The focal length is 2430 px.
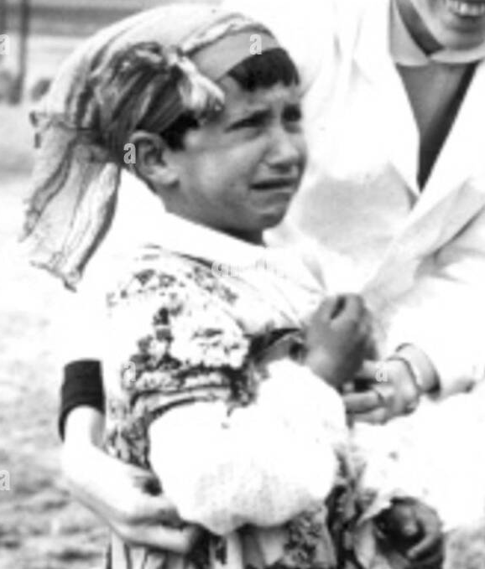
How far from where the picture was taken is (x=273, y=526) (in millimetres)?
2699

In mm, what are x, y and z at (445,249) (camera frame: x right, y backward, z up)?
(265, -3175, 46)

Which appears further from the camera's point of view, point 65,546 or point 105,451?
point 65,546

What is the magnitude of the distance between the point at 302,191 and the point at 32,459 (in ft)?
3.87

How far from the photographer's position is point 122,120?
2.79 metres

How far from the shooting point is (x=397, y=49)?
3.04 metres

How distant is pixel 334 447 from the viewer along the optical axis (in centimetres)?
266

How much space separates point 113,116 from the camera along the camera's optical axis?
110 inches

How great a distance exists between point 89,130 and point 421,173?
475 mm

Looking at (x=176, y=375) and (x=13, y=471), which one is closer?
(x=176, y=375)

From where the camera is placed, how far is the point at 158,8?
2.88 m

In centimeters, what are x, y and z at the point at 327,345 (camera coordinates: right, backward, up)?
(10, -271, -7)

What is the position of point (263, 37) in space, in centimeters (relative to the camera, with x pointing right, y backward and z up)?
(2, -278, 28)

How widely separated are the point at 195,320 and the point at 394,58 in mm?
556

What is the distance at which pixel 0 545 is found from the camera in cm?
405

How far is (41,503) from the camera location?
408 cm

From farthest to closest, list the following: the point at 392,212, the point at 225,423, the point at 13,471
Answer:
the point at 13,471, the point at 392,212, the point at 225,423

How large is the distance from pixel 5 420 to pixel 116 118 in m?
1.41

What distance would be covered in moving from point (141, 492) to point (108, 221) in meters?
0.34

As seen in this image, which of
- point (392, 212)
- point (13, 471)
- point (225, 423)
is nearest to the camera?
point (225, 423)

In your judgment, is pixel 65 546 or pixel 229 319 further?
pixel 65 546

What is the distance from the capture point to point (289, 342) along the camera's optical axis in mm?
2734

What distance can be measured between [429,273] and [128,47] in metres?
0.59
